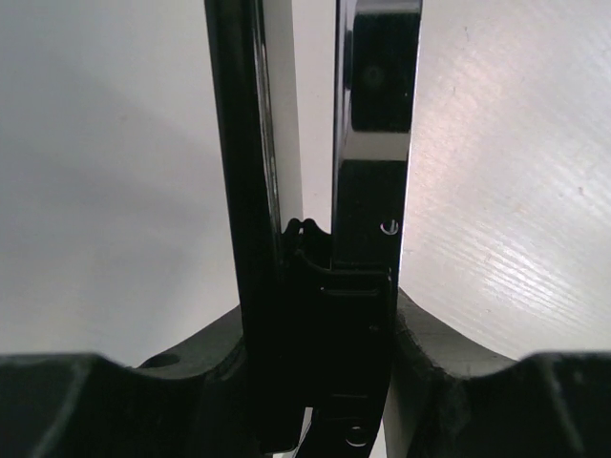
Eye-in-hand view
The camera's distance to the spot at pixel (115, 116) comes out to fifteen centimetres.
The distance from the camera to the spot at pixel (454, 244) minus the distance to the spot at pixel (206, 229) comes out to three centimetres.
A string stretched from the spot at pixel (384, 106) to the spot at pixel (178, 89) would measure ten centimetres.
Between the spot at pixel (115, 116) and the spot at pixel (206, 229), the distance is five centimetres.
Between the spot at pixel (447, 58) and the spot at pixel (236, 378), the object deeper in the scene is the spot at pixel (447, 58).
